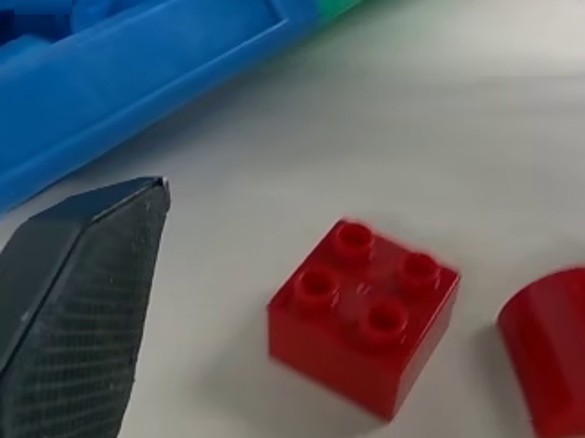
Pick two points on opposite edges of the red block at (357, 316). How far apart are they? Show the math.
True span ≈ 3.4 cm
Endpoints: (321, 382), (398, 242)
Span in pixels = √((398 - 321)² + (382 - 242)²) = 160 px
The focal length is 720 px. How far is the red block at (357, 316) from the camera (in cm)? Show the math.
Depth = focal length × true span / span in pixels = 720 × 3.4 / 160 = 15.3 cm
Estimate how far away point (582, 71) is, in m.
0.251
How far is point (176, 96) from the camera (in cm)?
18.1
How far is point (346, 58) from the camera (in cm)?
24.9
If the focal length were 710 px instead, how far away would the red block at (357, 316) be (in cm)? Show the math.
Depth = focal length × true span / span in pixels = 710 × 3.4 / 160 = 15.1 cm
